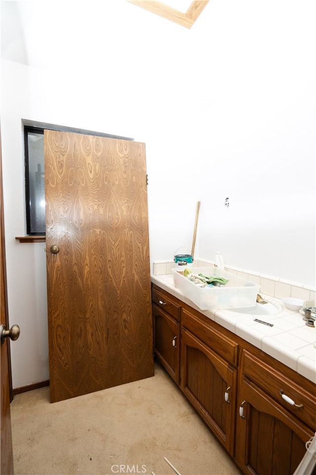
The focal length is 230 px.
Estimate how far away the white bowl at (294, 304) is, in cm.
134.4
